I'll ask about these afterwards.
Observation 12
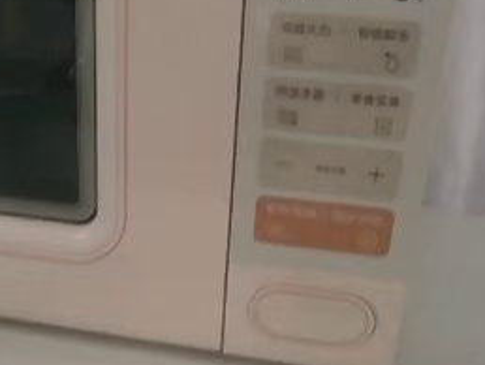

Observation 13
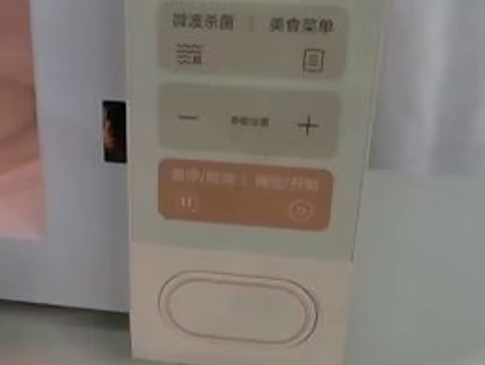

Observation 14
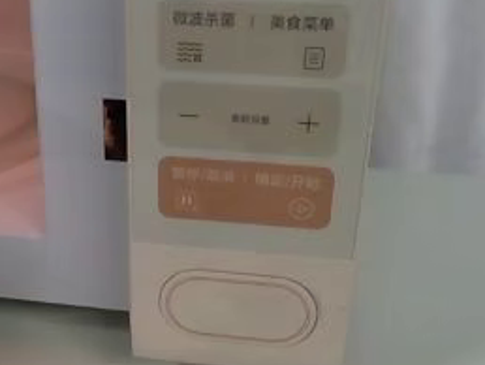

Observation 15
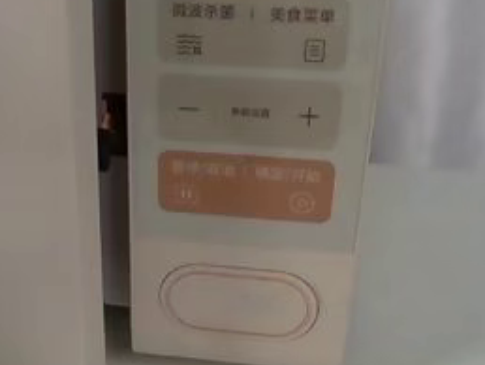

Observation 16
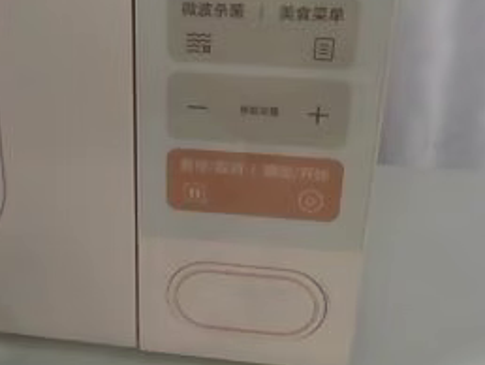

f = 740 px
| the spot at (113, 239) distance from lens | 26cm |
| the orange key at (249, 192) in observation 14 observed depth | 25cm |
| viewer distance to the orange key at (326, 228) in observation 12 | 33cm |
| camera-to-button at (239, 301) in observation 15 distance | 27cm |
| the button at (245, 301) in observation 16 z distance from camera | 27cm |
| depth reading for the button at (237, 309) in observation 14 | 27cm |
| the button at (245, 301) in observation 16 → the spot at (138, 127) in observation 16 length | 8cm |
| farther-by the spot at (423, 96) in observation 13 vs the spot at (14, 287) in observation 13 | 26cm |
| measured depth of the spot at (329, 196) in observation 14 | 25cm |
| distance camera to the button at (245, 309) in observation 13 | 27cm |
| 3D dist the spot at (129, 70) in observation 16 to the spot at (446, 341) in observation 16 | 19cm |
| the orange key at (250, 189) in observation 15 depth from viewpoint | 25cm |
